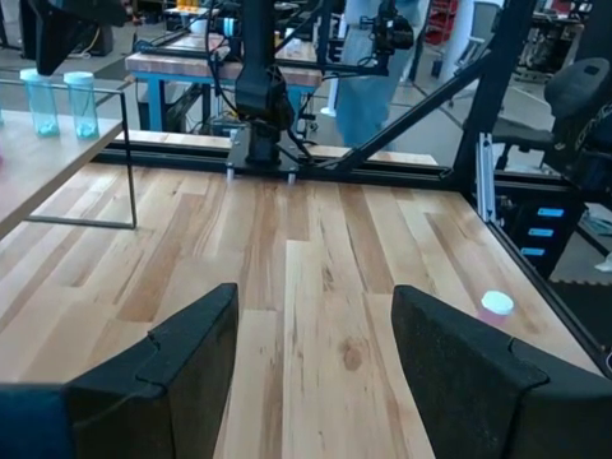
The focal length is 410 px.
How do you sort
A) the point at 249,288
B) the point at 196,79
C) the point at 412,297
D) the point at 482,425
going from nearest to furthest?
the point at 482,425 → the point at 412,297 → the point at 249,288 → the point at 196,79

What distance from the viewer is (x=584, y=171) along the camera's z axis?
776 millimetres

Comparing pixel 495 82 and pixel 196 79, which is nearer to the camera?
pixel 495 82

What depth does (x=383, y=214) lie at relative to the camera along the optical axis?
0.66 metres

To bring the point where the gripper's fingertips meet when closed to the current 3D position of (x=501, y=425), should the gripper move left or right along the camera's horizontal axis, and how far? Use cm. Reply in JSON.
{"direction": "right", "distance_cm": 2.6}

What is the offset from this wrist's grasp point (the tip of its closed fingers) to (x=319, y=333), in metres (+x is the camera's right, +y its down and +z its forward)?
(0.009, 0.087, 0.316)

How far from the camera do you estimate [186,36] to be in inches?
79.15

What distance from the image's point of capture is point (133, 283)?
1.496 feet

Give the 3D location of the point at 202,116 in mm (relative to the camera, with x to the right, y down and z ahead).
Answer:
(-689, -746, 2701)

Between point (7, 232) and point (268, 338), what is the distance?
0.24m

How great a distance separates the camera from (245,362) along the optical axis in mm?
382

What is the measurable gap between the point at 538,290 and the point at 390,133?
33.8 centimetres

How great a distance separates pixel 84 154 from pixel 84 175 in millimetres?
322

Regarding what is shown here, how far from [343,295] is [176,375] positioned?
0.43 metres

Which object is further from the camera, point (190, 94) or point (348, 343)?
point (190, 94)

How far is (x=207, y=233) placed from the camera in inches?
22.08

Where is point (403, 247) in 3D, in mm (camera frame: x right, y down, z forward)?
(135, 26, 583)

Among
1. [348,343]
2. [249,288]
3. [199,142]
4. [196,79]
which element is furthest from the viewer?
[196,79]

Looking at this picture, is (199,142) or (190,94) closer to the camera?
(199,142)

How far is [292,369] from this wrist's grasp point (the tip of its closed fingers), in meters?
0.29

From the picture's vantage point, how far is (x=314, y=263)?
52.9 cm

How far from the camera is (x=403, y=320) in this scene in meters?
0.10

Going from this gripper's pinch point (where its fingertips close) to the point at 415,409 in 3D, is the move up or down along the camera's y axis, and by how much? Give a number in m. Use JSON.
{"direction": "down", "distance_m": 0.136}

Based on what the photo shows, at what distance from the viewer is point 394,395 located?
0.37 metres

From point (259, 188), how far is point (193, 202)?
0.396ft

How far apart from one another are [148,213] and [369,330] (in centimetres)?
35.8

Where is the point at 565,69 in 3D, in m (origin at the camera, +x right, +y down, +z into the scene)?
(1.346, -0.832, 2.200)
